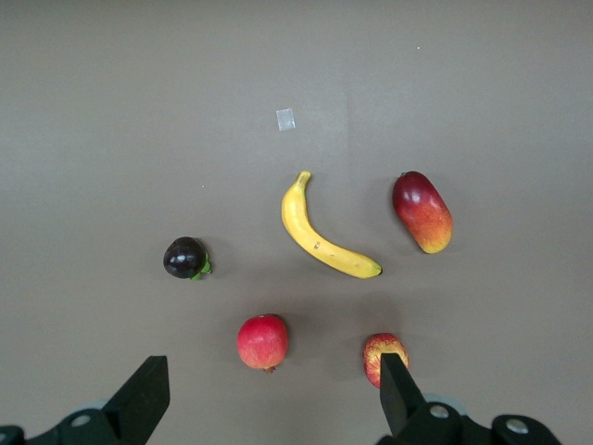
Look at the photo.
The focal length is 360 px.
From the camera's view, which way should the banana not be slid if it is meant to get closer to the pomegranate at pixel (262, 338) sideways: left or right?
right
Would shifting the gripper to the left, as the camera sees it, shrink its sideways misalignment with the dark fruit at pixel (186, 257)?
yes
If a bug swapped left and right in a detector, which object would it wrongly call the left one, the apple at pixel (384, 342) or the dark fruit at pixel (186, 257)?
the apple
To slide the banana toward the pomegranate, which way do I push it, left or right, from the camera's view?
left
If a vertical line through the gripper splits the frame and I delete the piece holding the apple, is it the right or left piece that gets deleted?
right
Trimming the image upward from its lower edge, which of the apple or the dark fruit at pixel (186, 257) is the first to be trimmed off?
the apple
